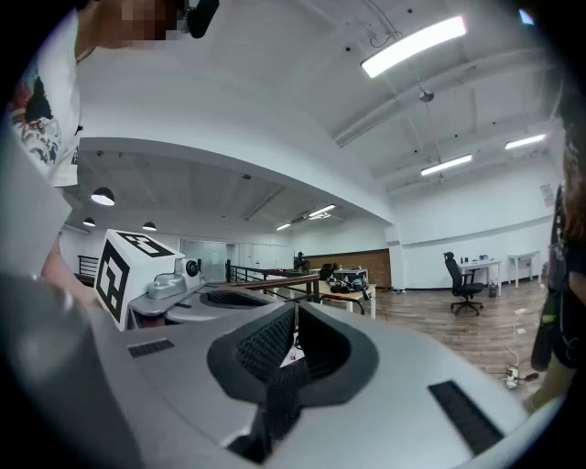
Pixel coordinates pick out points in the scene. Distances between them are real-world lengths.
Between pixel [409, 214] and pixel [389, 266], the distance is 1.80 m.
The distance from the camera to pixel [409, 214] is 3.55 m.
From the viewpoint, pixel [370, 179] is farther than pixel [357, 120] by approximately 1.28 m.
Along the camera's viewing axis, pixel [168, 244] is 4.84 m out.
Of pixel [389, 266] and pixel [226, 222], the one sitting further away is pixel [226, 222].
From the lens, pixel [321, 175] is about 1.87 m away.
